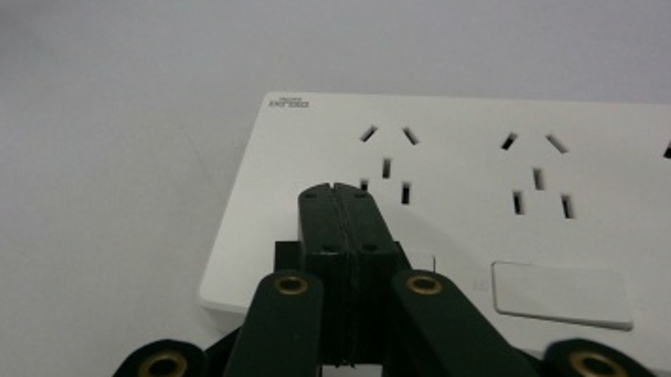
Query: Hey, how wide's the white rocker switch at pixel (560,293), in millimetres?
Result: Something like 14 mm.
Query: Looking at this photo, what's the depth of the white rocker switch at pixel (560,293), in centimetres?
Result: 9.9 cm.
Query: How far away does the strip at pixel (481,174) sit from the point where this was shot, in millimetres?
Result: About 122 mm from the camera.
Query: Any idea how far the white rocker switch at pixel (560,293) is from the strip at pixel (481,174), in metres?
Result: Somewhere around 0.039 m.
